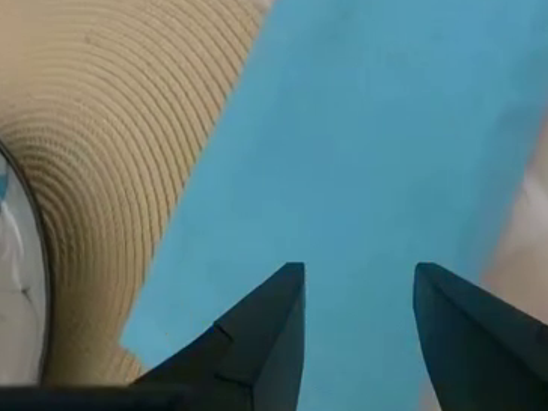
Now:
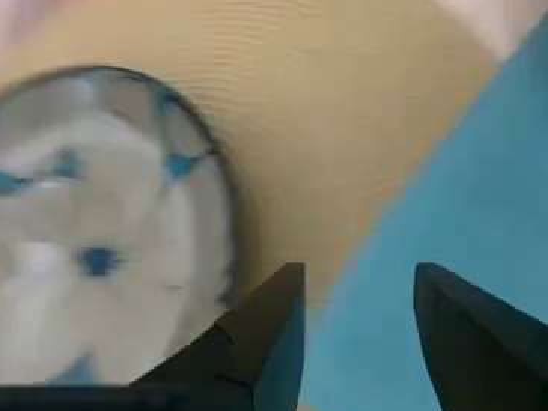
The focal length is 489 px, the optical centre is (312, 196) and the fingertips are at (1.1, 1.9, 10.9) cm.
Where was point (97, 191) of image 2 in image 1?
out of view
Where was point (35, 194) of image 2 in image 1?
out of view
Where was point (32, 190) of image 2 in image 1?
out of view
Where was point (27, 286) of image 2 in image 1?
out of view
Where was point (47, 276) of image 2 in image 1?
out of view
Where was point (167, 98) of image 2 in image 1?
out of view
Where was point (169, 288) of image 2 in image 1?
[23, 291]
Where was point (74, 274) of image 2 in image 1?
out of view
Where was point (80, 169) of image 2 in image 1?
out of view
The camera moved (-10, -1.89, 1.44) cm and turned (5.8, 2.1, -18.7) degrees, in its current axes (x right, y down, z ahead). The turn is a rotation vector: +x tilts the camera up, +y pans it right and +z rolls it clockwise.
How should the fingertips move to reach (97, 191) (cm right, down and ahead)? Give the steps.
In image 1: out of view, so can't triangulate
Depth by eye ≈ 24.3 cm
Right of the camera = (x - centre x) * depth / focal length = (97 - 312) * 24.3 / 489 = -10.7 cm
Down from the camera = (y - centre y) * depth / focal length = (191 - 196) * 24.3 / 489 = -0.2 cm
Offset = (right, down, depth) - fingertips = (-10.7, -0.2, 24.3) - (1.1, 1.9, 10.9) = (-11.8, -2.1, 13.4) cm
Is that point where the fingertips would close? no
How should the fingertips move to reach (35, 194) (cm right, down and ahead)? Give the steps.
In image 1: out of view, so can't triangulate
Depth by eye ≈ 25.1 cm
Right of the camera ≈ -14.4 cm
Down from the camera ≈ -0.1 cm
Offset = (right, down, depth) - fingertips = (-14.4, -0.1, 25.1) - (1.1, 1.9, 10.9) = (-15.5, -2.0, 14.2) cm
Is that point where the fingertips would close? no
